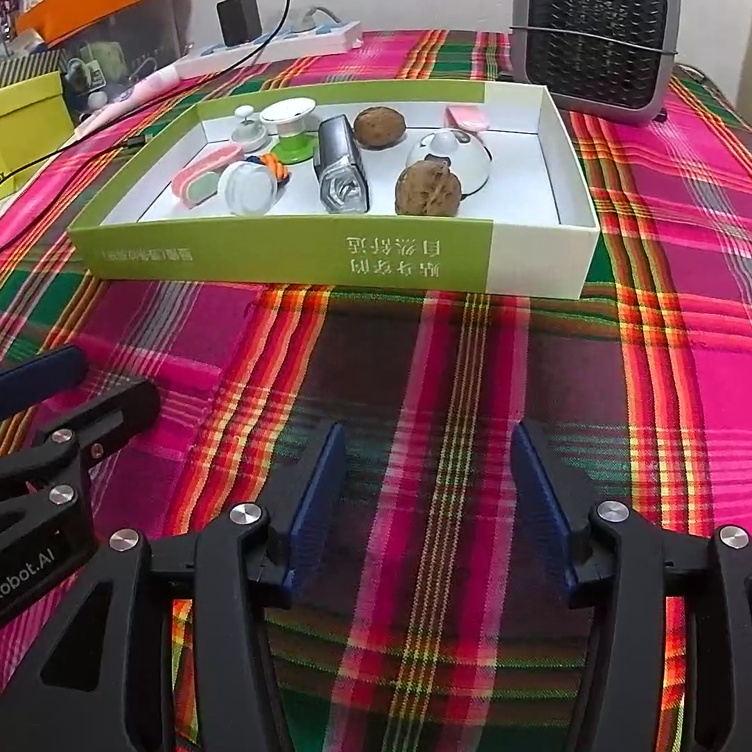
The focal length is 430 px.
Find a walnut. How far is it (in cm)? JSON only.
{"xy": [428, 188], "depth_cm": 17.2}
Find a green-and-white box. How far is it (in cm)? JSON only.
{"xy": [525, 235], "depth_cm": 13.8}
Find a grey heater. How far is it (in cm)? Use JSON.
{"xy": [598, 13], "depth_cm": 20.7}
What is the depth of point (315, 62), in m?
0.384
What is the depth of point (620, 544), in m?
0.065
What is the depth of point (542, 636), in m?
0.088
